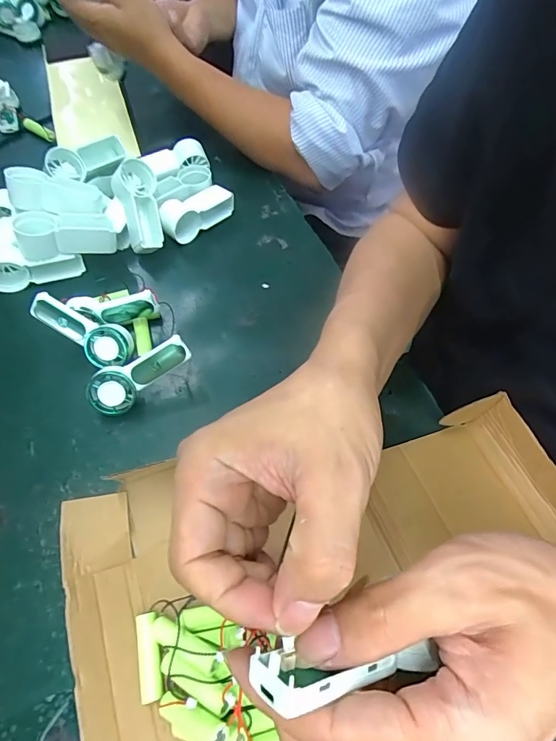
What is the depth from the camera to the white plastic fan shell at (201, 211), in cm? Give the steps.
Edges: (162, 227), (234, 203)
Physical span across the line of sight ≈ 8.6 cm
Span in the image = √((234 - 162)² + (227 - 203)²) = 76 px
Focal length ≈ 420 px
Distance = focal length × physical span / span in the image = 420 × 8.6 / 76 = 47.5 cm
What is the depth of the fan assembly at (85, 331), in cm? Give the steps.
Edges: (30, 311), (132, 356)
Physical span across the line of sight ≈ 10.1 cm
Span in the image = √((132 - 30)² + (356 - 311)²) = 111 px
Distance = focal length × physical span / span in the image = 420 × 10.1 / 111 = 38.2 cm
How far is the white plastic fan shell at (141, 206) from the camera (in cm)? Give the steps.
Edges: (125, 159), (156, 251)
Physical span across the line of sight ≈ 10.5 cm
Span in the image = √((156 - 125)² + (251 - 159)²) = 97 px
Distance = focal length × physical span / span in the image = 420 × 10.5 / 97 = 45.5 cm
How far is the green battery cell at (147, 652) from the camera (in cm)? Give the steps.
Edges: (146, 612), (152, 704)
Physical span across the line of sight ≈ 5.9 cm
Span in the image = √((152 - 146)² + (704 - 612)²) = 92 px
Distance = focal length × physical span / span in the image = 420 × 5.9 / 92 = 26.9 cm
